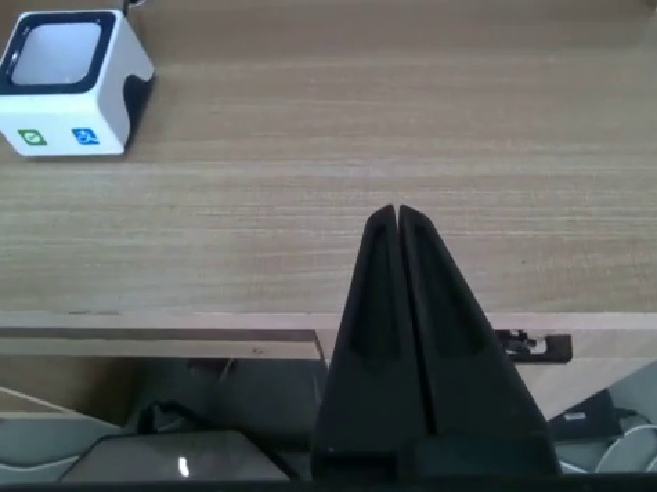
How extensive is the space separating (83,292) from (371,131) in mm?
249

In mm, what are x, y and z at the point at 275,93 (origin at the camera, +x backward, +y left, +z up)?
(-416, 47, 140)

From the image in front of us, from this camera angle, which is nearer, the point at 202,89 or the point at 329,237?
the point at 329,237

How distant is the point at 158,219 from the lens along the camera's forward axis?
0.34 metres

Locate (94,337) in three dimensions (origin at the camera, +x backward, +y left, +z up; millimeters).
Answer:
(-364, 182, -72)

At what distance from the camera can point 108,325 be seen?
32.5cm

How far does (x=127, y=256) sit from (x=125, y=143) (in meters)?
0.10

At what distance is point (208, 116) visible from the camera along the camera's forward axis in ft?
1.32

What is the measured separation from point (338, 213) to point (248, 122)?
124 mm

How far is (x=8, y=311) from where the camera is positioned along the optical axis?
0.31 metres

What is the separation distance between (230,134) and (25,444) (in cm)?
80.6

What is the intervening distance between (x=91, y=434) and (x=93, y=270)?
0.69 meters

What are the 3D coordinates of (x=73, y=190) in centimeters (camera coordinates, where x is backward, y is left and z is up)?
(-36.0, 19.6, 4.3)

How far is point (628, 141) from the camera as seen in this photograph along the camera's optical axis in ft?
1.26

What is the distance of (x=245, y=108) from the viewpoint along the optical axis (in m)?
0.41

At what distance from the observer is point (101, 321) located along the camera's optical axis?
320 millimetres

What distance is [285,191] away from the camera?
353mm

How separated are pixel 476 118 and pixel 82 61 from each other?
31.8cm

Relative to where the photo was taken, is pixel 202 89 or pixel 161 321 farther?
pixel 202 89

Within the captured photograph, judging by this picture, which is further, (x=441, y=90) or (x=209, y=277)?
(x=441, y=90)

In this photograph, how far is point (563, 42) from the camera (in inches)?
17.68
